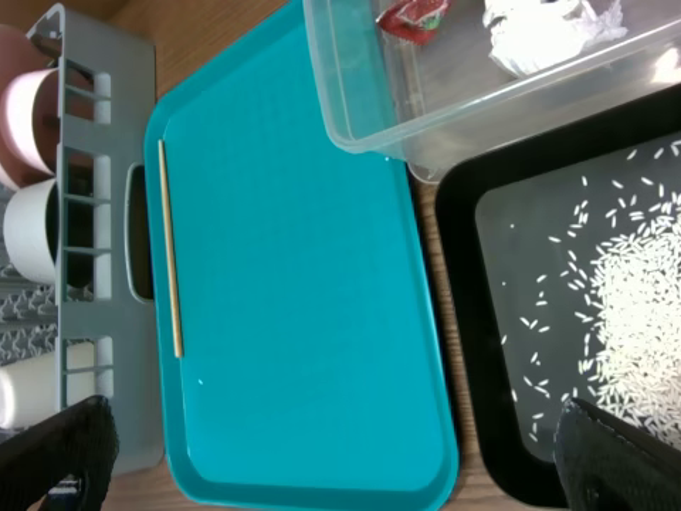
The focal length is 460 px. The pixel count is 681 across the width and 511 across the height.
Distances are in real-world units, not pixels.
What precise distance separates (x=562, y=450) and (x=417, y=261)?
22.1 centimetres

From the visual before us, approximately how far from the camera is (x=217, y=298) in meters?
0.439

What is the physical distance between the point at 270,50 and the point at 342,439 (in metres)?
0.344

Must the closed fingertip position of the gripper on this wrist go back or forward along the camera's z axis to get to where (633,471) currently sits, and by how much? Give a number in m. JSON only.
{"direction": "back", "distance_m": 0.023}

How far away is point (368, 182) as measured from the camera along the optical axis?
35.1 cm

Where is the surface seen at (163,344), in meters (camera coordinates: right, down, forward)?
(-0.181, 0.091, 0.468)

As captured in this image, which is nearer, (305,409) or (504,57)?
(504,57)

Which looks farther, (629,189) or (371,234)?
(371,234)

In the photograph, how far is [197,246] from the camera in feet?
1.522

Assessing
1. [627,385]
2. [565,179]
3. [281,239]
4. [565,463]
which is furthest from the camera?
[281,239]

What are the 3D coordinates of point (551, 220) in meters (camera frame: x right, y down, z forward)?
(0.123, -0.020, 0.271)

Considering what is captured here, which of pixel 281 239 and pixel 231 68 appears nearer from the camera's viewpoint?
pixel 281 239

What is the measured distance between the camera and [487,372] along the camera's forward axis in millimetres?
273

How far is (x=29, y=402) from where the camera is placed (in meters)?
0.418

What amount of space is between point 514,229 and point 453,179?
51mm

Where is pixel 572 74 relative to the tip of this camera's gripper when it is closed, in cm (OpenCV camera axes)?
(9.4, -10.6, 8.8)

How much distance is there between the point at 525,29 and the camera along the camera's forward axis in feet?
0.830

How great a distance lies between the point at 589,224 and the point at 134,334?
0.421 m

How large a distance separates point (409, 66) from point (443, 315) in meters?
0.182

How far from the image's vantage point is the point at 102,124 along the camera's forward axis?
485mm

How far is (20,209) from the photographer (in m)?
0.432

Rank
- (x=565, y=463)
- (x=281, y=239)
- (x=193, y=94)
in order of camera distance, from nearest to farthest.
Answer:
(x=565, y=463)
(x=281, y=239)
(x=193, y=94)

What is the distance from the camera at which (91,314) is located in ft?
1.449

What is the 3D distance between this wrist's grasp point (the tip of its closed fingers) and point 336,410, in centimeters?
26.5

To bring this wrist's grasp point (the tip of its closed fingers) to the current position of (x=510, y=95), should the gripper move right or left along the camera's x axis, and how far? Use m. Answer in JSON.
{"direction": "right", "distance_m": 0.073}

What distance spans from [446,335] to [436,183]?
0.325 ft

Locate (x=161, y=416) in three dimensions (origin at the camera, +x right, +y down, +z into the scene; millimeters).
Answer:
(-187, 167, 475)
